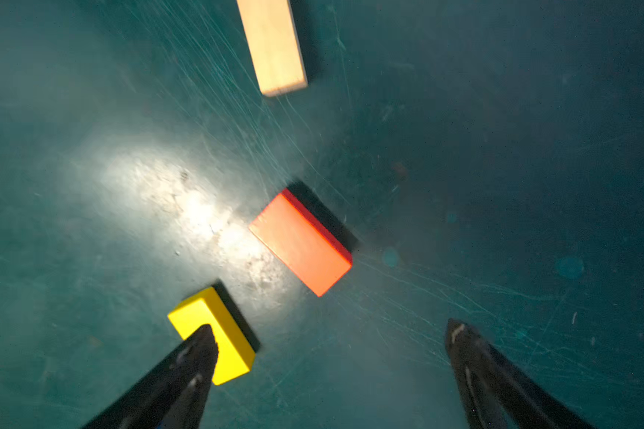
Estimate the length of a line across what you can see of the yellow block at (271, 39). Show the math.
Physical size ≈ 2.5 cm
Endpoints: (248, 45), (296, 33)
Size in the image = √((296 - 248)² + (45 - 33)²) = 49 px
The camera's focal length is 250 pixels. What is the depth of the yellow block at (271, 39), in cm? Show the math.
Distance = focal length × physical size / size in the image = 250 × 2.5 / 49 = 12.8 cm
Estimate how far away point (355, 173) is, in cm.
15.8
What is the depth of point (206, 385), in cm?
8.9
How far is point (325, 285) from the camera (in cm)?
15.6
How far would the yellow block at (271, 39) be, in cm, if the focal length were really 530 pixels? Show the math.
Distance = focal length × physical size / size in the image = 530 × 2.5 / 49 = 27.0 cm
